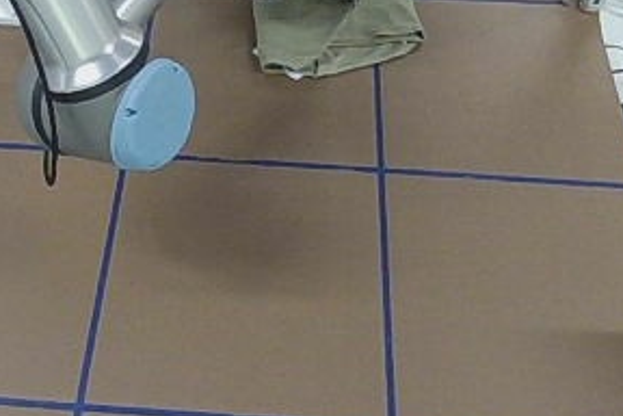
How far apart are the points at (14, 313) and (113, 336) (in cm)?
14.3
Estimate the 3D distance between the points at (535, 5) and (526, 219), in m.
0.473
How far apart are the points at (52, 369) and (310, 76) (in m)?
0.633
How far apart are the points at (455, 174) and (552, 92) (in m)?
0.253
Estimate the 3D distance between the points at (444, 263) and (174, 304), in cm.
39.0
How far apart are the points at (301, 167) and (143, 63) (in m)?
0.492
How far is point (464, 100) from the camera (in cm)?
131.7
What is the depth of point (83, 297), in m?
1.113
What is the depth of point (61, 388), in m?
1.034
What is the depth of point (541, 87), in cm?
133.7
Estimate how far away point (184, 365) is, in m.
1.056
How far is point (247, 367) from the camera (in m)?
1.053
